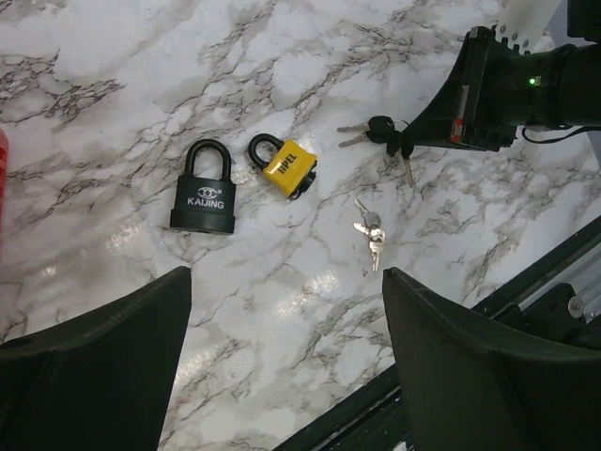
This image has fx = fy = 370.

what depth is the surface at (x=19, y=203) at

~12.0 inches

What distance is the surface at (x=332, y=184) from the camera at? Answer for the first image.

~15.7 inches

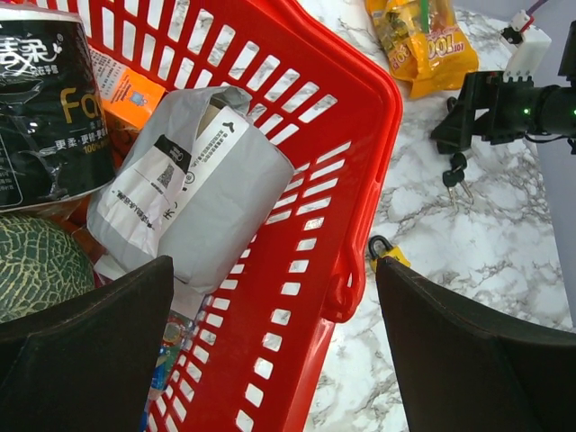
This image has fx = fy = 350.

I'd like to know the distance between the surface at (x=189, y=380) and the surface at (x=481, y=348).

~10.8 inches

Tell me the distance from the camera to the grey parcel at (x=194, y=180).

~8.9 inches

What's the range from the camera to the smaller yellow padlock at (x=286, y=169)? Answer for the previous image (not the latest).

~13.9 inches

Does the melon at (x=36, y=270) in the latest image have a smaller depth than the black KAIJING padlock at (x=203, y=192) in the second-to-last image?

yes

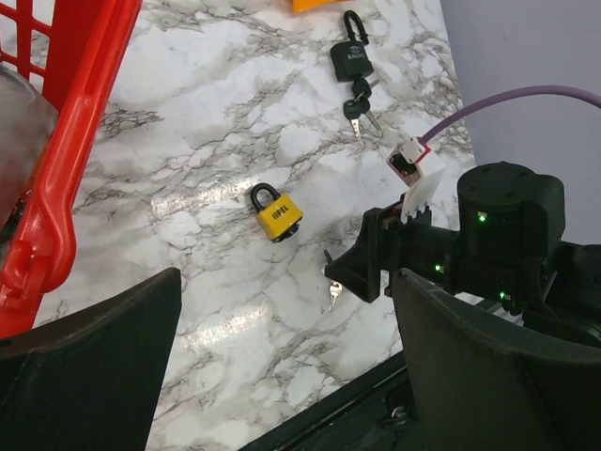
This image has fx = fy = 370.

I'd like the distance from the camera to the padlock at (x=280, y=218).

~17.0 inches

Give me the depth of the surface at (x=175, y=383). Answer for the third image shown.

~15.0 inches

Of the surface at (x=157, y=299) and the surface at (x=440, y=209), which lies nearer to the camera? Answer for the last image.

the surface at (x=157, y=299)

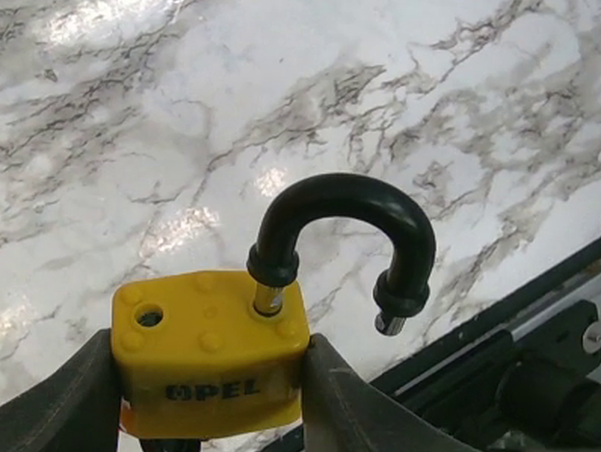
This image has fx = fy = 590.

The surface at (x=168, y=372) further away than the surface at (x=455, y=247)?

no

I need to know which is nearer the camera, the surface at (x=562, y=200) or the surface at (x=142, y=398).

the surface at (x=142, y=398)

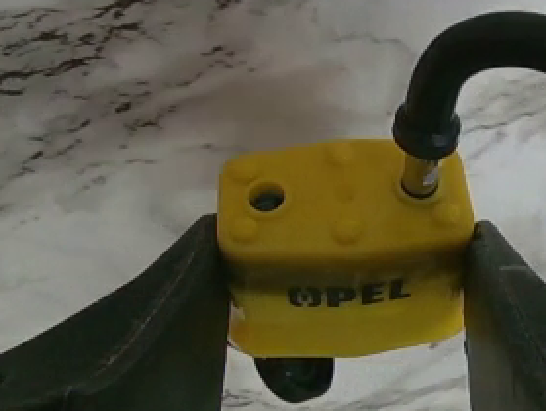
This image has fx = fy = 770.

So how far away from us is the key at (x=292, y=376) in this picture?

~6.2 inches

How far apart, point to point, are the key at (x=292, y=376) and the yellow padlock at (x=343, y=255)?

~1.6 inches

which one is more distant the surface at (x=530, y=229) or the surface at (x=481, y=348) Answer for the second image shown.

the surface at (x=530, y=229)

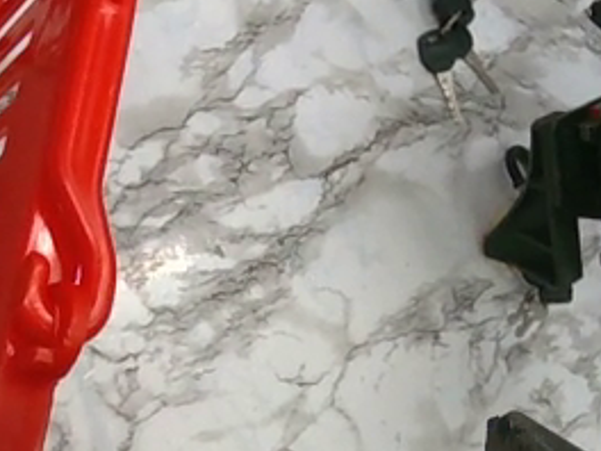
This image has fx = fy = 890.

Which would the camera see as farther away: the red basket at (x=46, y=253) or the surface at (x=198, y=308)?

the surface at (x=198, y=308)

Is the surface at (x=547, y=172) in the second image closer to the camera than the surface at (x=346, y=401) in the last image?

no

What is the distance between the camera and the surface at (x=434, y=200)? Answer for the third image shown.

~24.6 inches

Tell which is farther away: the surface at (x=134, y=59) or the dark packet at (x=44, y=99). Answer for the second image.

the surface at (x=134, y=59)

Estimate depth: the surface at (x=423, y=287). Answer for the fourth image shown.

~4.6 inches

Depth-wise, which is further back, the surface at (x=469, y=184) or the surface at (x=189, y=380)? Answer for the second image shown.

the surface at (x=469, y=184)

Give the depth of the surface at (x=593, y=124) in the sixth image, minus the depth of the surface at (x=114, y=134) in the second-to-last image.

13.0 inches

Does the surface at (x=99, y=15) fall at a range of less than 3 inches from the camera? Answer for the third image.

no

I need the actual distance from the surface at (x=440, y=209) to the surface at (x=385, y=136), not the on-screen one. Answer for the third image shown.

~6.5 inches

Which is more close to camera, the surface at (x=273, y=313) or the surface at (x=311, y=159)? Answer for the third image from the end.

the surface at (x=273, y=313)

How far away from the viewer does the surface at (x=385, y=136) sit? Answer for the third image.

~22.6 inches

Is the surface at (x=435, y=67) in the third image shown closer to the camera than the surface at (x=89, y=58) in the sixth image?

no

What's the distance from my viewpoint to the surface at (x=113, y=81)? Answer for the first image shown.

~13.1 inches

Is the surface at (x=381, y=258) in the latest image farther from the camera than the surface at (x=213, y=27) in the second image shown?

yes

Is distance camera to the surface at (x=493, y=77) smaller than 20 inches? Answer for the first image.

yes

